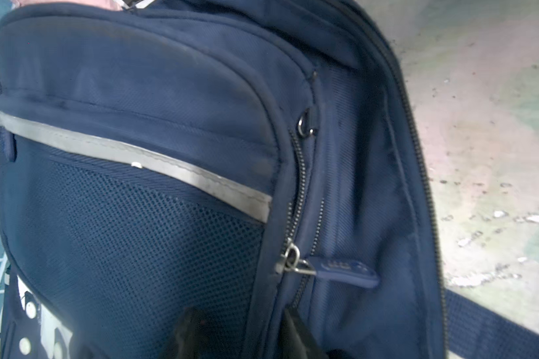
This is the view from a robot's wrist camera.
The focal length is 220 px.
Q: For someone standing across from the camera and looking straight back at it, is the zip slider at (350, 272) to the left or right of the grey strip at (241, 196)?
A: left
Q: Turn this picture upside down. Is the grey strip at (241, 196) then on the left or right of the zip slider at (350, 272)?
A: right
